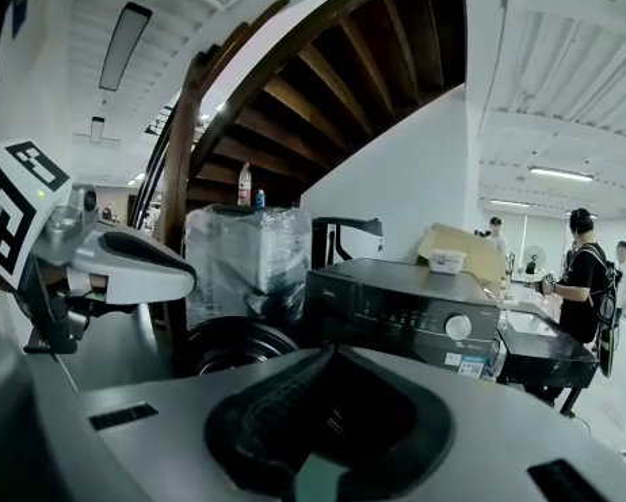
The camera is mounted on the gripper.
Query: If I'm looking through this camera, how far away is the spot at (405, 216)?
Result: 174.2 centimetres
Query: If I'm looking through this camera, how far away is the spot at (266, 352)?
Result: 64.0 centimetres
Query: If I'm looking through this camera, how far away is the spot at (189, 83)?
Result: 117.3 centimetres
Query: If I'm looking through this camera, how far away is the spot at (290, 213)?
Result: 102.4 centimetres
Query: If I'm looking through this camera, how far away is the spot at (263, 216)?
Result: 91.0 centimetres
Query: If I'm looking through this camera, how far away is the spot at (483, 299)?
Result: 43.5 centimetres
